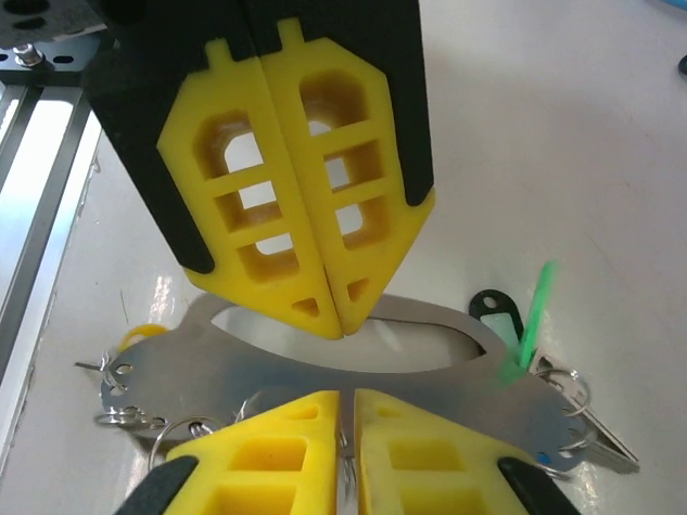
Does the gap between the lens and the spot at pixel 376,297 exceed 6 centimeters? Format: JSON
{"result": true}
